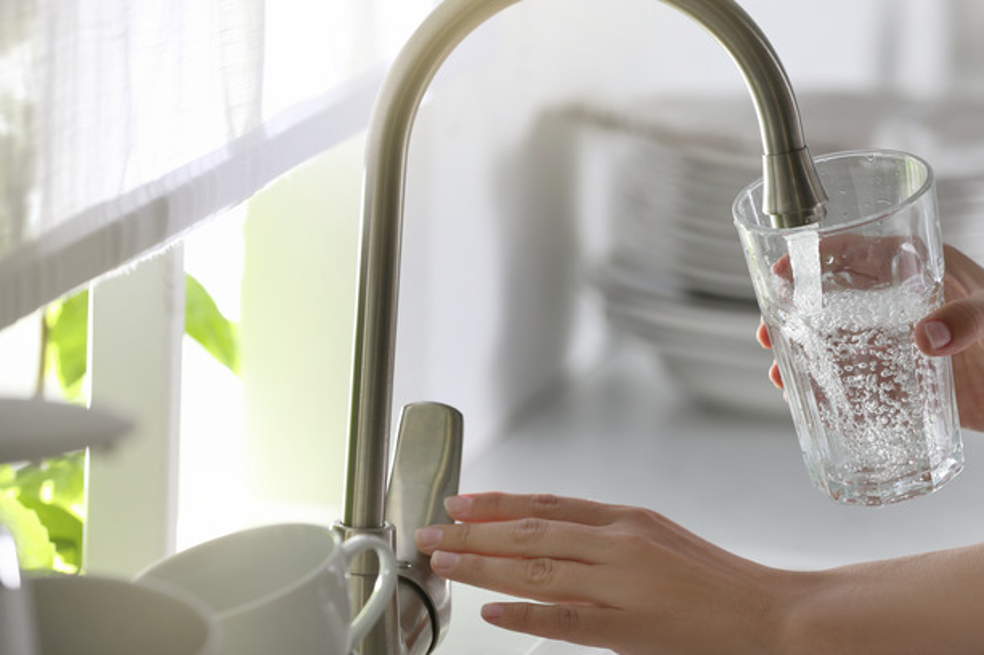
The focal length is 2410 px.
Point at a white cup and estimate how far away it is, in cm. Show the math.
Position in the image: (281, 596)
Opposite edges: (140, 580), (384, 609)
Apparent size = √((384 - 140)² + (609 - 580)²) = 246 px
True size ≈ 9.3 cm
Depth = focal length · true size / apparent size = 2410 · 9.3 / 246 = 91.1 cm
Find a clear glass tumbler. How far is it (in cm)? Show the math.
Position in the image: (859, 328)
Opposite edges: (837, 154), (885, 501)
Apparent size = √((885 - 837)² + (501 - 154)²) = 350 px
True size ≈ 15.1 cm
Depth = focal length · true size / apparent size = 2410 · 15.1 / 350 = 104.0 cm
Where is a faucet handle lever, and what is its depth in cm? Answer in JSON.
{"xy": [424, 509], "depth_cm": 108.9}
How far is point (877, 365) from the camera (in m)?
1.036
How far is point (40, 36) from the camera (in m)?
0.929
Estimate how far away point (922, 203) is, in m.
1.012
